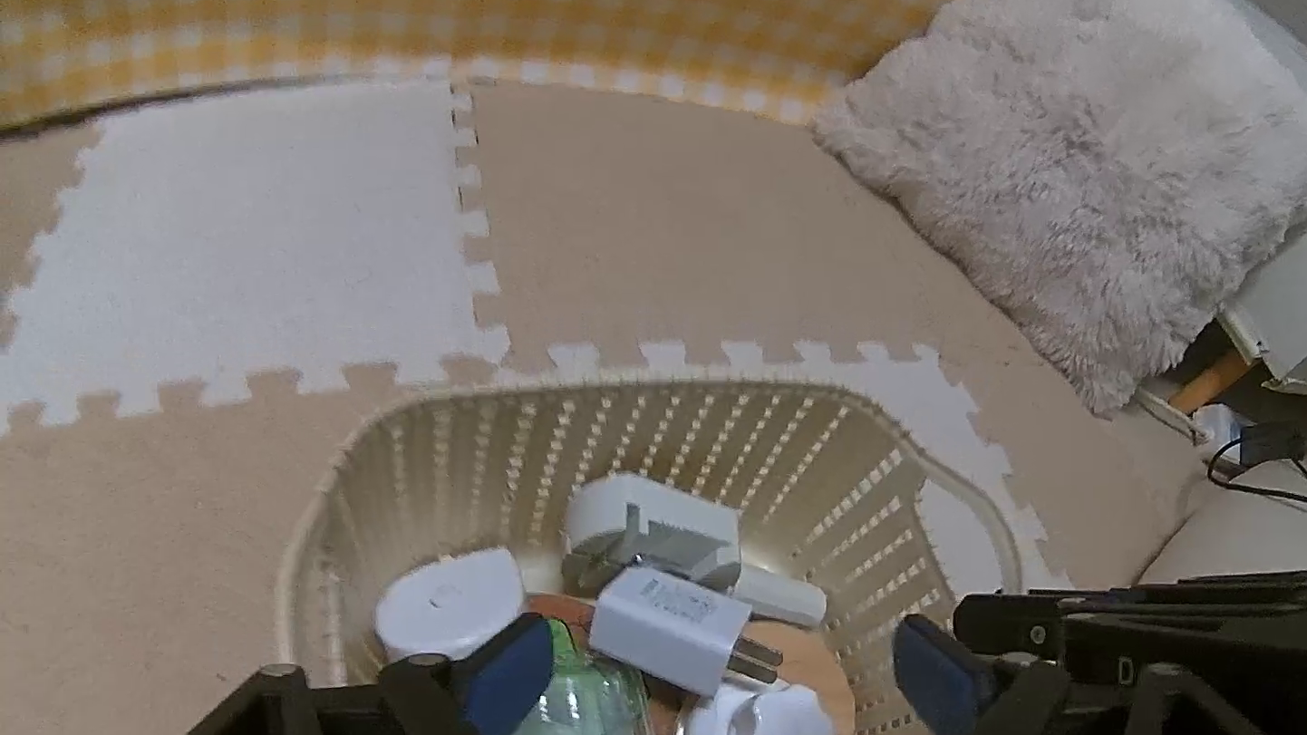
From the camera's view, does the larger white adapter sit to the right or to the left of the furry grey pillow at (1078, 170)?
left
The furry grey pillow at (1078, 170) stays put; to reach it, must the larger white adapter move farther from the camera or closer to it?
farther
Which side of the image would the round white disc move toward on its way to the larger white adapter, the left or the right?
right
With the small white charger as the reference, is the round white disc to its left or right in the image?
left
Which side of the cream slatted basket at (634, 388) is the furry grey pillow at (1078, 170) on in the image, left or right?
right
